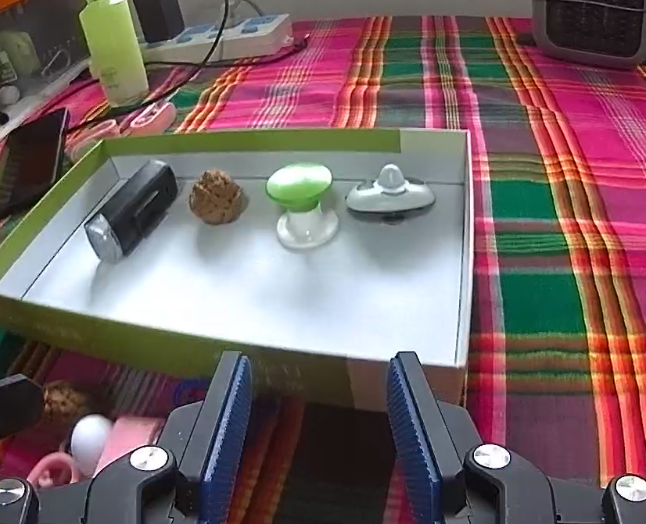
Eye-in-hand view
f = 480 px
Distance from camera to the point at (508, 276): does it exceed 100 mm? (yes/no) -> yes
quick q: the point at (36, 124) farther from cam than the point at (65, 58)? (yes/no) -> no
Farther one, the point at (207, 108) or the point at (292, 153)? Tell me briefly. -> Farther: the point at (207, 108)
